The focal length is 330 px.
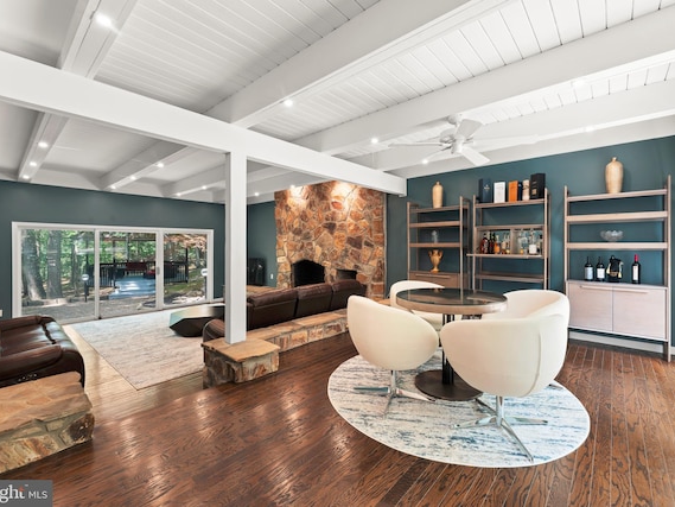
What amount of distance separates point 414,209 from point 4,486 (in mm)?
5377

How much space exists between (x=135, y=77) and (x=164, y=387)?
115 inches

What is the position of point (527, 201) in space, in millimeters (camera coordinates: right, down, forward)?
(2620, -717, 4462)

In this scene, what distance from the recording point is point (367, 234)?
20.8 feet

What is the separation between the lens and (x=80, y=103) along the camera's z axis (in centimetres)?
258

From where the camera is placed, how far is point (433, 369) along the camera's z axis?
3269 millimetres

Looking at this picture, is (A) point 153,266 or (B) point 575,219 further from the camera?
(A) point 153,266

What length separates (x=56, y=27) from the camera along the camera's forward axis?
2313mm

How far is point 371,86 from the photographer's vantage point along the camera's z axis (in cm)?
316

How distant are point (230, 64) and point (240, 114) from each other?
1.63 feet

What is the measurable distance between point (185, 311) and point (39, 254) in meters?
3.43

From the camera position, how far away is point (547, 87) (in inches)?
98.7

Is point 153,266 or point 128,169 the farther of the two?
point 153,266

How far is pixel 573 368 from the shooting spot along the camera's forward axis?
3.34m

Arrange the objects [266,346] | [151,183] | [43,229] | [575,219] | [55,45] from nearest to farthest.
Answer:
[55,45], [266,346], [575,219], [43,229], [151,183]

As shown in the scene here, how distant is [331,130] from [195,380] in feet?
10.9

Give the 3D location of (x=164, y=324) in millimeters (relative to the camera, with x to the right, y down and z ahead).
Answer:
(-3214, 1328, 6312)

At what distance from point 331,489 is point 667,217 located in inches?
174

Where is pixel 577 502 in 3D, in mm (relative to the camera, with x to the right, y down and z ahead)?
(1191, 1236, 1597)

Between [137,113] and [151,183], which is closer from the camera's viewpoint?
[137,113]

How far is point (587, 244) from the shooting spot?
13.1 feet

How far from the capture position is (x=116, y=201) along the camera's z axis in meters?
7.50

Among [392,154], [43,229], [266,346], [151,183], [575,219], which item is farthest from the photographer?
[151,183]
